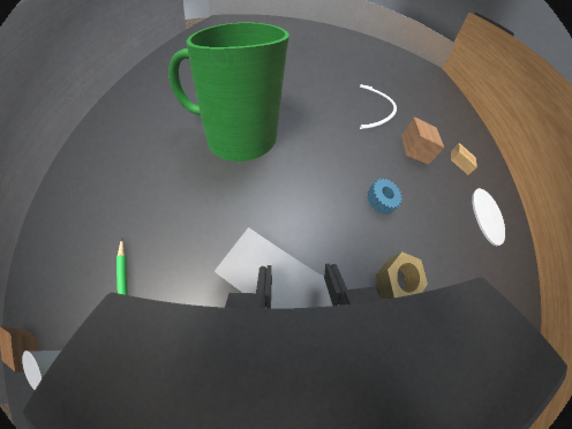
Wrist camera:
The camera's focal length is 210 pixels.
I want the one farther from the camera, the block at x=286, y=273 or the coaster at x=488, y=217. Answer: The coaster, by depth.
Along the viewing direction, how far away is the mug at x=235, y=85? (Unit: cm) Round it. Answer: That's 12 centimetres.
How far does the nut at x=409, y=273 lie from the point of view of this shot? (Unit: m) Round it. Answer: 0.16 metres, roughly.
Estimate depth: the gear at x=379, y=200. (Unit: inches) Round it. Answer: Estimated at 7 inches.
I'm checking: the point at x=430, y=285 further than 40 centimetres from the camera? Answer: no
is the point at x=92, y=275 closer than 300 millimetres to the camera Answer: yes
